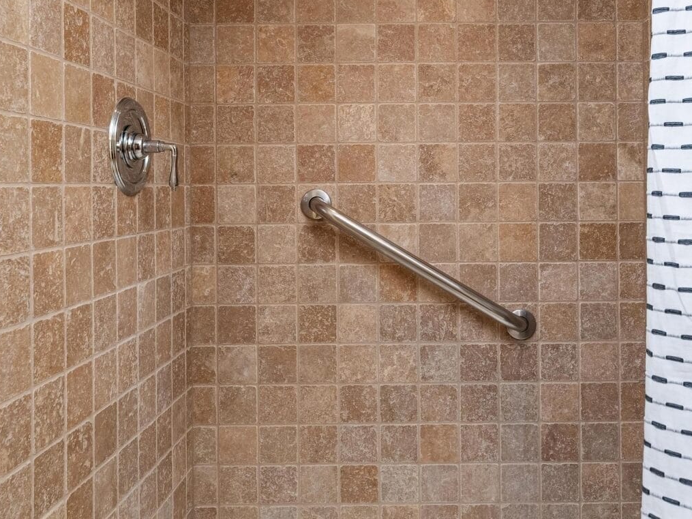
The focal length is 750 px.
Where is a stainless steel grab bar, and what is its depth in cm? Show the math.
Pixel: (416, 266)
Endpoints: (301, 198), (534, 334)
Span in the image = √((534 - 301)² + (334 - 198)²) = 270 px
Physical span ≈ 68.5 cm
Distance from the camera = focal length × physical span / span in the image = 750 × 68.5 / 270 = 190.3 cm
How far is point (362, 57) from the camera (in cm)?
199.1
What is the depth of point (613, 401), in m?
2.007
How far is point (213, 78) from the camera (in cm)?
199.7
